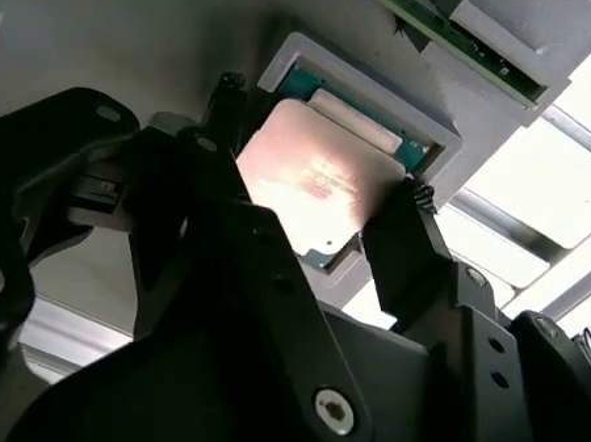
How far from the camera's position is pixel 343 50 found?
0.141 meters

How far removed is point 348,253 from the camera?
167mm

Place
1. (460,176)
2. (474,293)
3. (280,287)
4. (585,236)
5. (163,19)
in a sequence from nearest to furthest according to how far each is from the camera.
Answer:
(280,287), (474,293), (163,19), (460,176), (585,236)

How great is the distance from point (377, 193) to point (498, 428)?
0.084 metres

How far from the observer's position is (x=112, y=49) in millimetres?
140

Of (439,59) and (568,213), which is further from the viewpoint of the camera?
(568,213)

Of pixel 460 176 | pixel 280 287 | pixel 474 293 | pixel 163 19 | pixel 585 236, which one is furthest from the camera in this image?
pixel 585 236

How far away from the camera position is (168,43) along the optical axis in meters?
0.140

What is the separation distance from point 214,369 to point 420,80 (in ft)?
0.348

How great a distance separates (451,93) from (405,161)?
0.076 feet

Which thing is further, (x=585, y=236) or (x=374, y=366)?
(x=585, y=236)

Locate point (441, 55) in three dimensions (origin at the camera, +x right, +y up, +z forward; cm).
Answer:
(3.4, 3.8, 11.9)

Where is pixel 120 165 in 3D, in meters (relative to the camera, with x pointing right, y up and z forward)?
(-0.034, 0.011, 0.101)

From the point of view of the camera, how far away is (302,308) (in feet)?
0.254

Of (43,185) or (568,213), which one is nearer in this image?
(43,185)

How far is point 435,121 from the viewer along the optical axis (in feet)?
0.469

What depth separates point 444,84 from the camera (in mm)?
146

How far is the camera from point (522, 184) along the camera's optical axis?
17.7 centimetres

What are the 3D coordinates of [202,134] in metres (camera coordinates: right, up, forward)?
(-0.020, 0.019, 0.113)

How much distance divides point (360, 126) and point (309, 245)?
1.60 inches

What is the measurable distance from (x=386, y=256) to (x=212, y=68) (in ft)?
0.232

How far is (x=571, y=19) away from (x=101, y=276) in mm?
170

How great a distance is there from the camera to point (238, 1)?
0.438 feet
